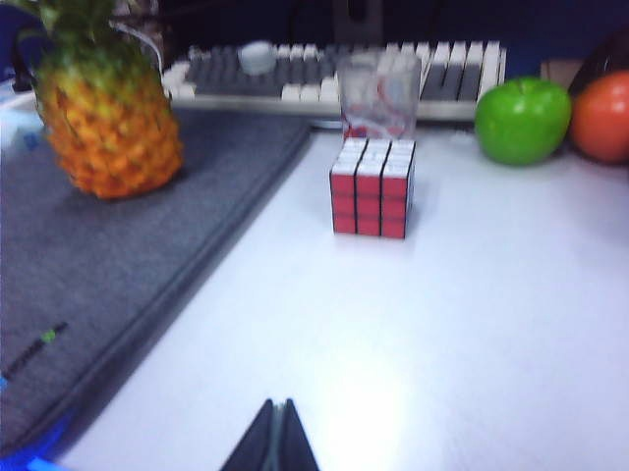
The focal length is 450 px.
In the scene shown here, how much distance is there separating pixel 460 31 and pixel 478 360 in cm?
45.7

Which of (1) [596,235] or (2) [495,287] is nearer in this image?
(2) [495,287]

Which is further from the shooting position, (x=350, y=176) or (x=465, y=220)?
(x=465, y=220)

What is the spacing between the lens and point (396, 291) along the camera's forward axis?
299mm

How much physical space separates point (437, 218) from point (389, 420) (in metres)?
0.184

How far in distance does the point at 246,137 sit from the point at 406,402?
0.322 m

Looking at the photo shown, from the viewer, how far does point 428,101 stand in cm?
46.7

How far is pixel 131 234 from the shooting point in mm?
339

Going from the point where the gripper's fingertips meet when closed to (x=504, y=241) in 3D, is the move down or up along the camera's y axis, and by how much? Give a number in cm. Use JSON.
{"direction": "up", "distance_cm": 3.1}

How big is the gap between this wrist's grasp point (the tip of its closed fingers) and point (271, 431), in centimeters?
0.6

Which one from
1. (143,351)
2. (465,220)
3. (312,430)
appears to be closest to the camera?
(312,430)

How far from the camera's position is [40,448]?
214 mm

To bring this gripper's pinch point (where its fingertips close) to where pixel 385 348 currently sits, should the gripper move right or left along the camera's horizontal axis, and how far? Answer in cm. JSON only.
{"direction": "right", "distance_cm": 4.7}

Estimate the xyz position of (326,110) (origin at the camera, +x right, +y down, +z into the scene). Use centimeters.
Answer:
(0.7, -13.9, 50.3)

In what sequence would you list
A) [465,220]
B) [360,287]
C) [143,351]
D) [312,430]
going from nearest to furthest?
[312,430] → [143,351] → [360,287] → [465,220]

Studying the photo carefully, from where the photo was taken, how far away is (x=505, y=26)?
54.2 cm

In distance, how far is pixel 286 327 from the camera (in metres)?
0.280

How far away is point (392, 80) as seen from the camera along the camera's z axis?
15.55 inches

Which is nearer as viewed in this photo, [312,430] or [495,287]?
[312,430]

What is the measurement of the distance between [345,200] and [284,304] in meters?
0.091

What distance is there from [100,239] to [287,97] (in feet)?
0.898

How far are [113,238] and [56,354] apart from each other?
0.362 ft

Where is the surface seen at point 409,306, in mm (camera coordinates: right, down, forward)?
(57, 47, 287)

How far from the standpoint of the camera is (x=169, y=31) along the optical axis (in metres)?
0.629

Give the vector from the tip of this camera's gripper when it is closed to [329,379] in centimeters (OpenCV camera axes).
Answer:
(1.4, 4.3, 15.2)

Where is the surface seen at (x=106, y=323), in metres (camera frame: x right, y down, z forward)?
(-0.125, 0.052, 0.264)

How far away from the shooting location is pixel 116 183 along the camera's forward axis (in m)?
0.364
